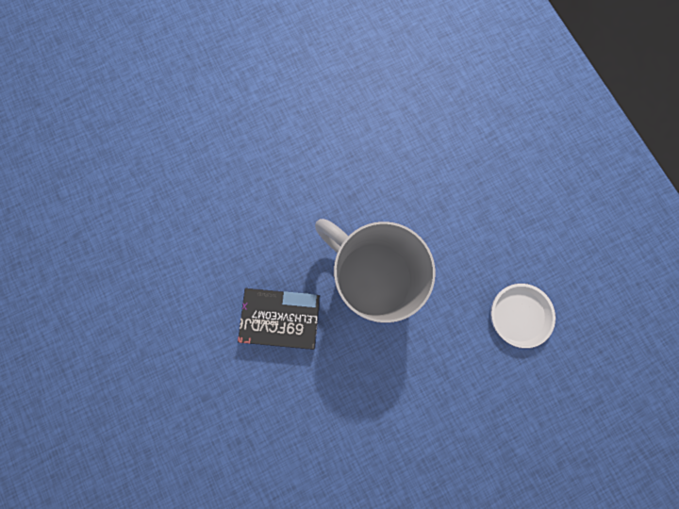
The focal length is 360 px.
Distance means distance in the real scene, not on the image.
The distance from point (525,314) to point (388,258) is 13 cm.
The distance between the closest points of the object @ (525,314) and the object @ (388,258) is 7 cm.
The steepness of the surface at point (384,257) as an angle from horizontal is 0°.
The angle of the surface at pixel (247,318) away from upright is 90°.
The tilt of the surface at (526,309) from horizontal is 0°.
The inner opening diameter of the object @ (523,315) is 5 cm.
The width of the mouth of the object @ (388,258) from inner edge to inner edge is 7 cm.
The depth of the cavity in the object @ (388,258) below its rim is 7 cm.
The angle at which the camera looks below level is 81°.
